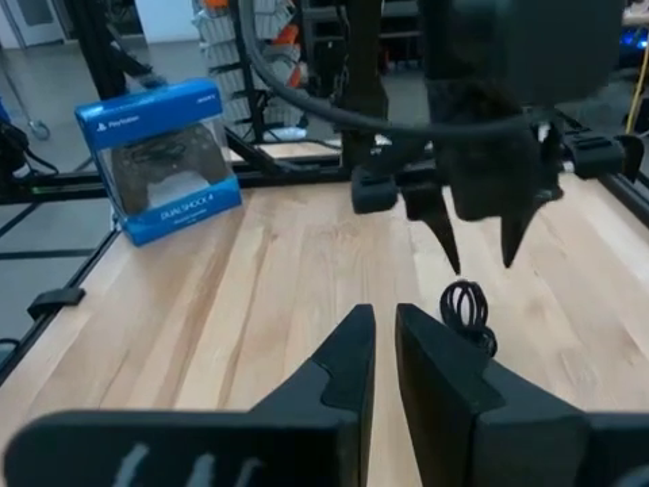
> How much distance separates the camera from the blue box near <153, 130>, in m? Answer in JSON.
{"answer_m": 0.547}
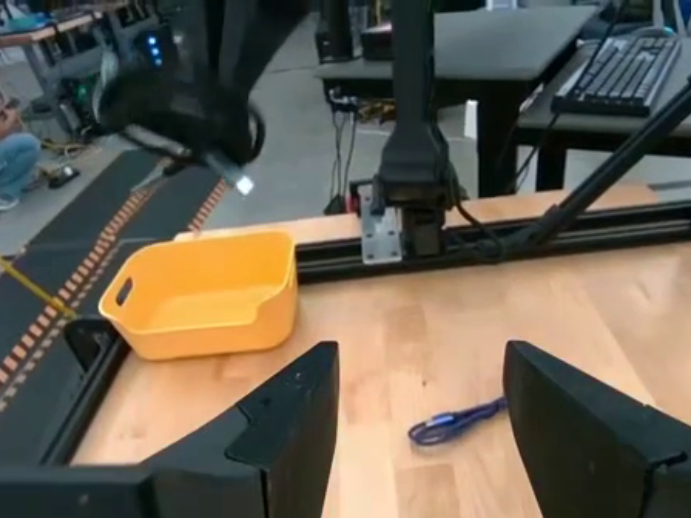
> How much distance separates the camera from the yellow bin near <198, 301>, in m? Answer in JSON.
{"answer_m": 0.633}
